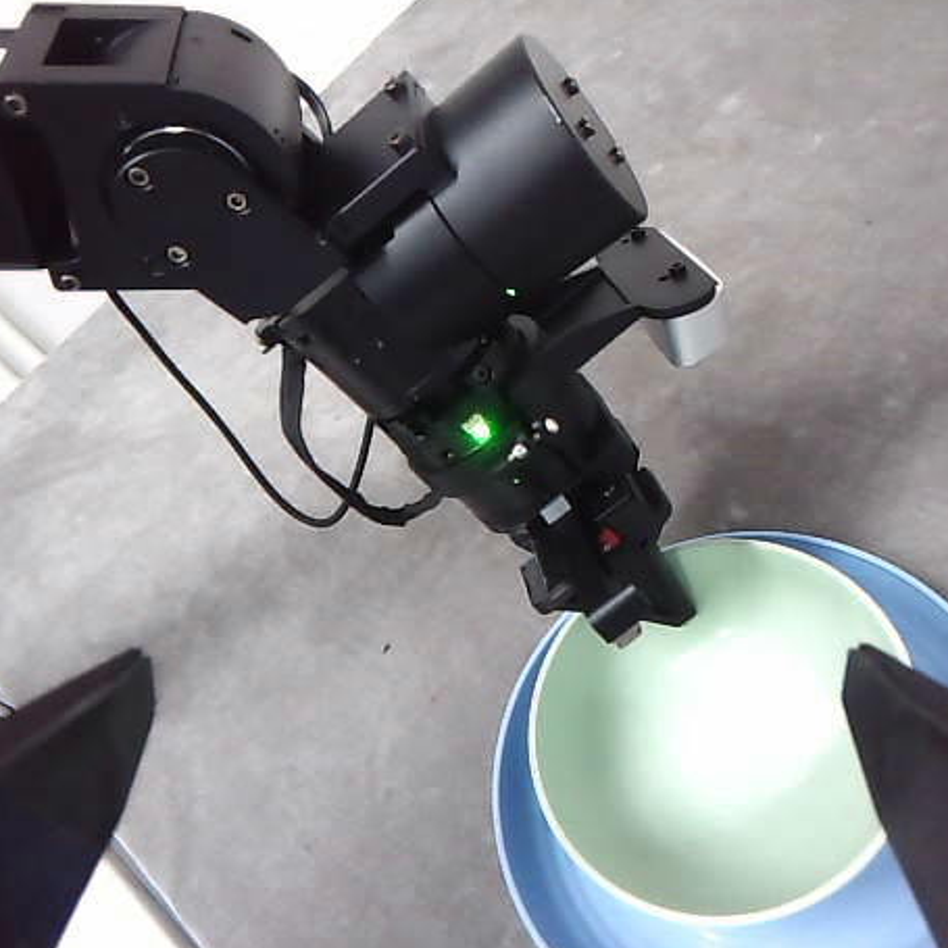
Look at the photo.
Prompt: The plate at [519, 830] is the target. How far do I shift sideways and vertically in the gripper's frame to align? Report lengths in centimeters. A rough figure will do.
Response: right by 1cm, down by 20cm

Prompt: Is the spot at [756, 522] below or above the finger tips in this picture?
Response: above

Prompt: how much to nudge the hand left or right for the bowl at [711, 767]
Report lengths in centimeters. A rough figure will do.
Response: right by 8cm

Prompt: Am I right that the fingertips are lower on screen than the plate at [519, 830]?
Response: no

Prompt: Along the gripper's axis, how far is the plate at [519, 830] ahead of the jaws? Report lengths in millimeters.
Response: about 191mm

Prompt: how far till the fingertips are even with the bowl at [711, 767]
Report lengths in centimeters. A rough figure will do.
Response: about 20cm

